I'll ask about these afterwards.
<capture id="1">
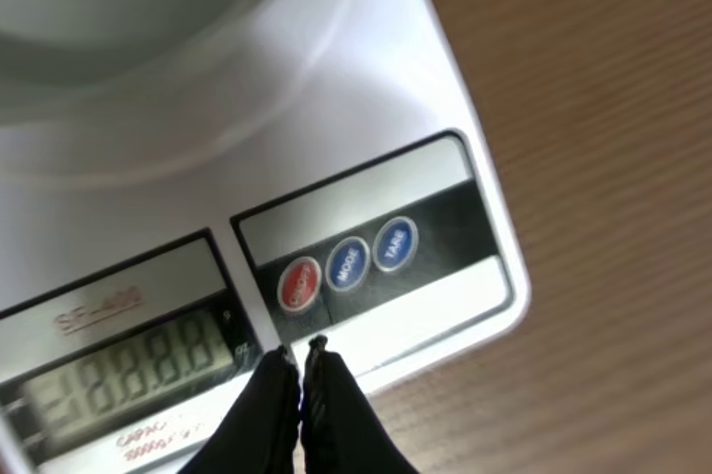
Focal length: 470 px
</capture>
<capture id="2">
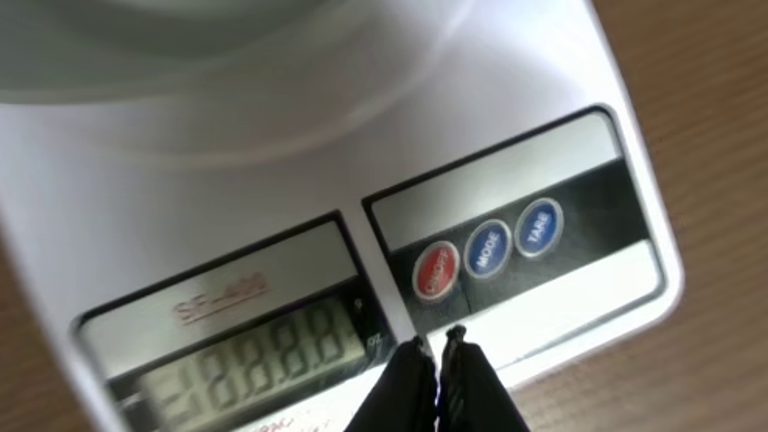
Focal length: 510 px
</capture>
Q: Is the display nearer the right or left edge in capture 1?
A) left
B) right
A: A)
